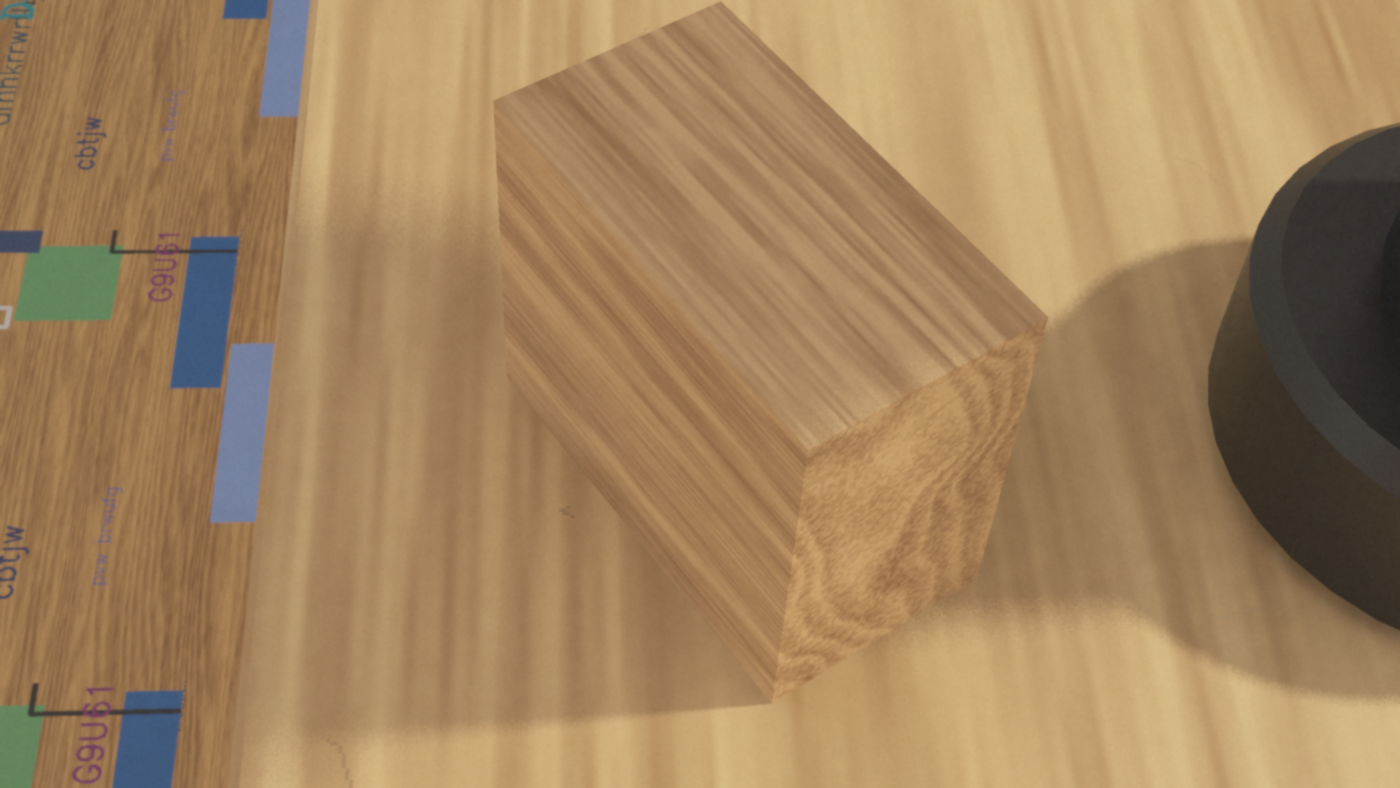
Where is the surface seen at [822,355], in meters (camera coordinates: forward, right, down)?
(0.262, 0.016, -0.005)

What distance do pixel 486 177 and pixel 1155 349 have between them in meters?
0.12

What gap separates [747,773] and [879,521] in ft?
0.14

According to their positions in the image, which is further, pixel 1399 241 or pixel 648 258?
pixel 1399 241

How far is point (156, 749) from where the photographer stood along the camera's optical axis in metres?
0.97

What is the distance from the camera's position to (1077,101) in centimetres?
38.5

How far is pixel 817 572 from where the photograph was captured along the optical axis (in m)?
0.28

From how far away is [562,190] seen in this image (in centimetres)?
28.1

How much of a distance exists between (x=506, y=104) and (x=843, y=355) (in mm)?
64

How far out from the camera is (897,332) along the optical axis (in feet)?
0.87

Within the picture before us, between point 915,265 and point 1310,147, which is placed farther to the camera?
point 1310,147

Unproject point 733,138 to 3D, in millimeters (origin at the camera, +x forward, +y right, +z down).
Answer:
(286, 5, -36)

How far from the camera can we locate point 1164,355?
0.35 m

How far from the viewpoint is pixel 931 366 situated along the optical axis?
0.26 m

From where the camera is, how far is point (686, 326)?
0.27 metres

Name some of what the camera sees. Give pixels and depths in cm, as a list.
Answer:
- block [756, 341]: 26.3 cm

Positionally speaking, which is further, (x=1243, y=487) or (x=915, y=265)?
(x=1243, y=487)

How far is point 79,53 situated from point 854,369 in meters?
1.10
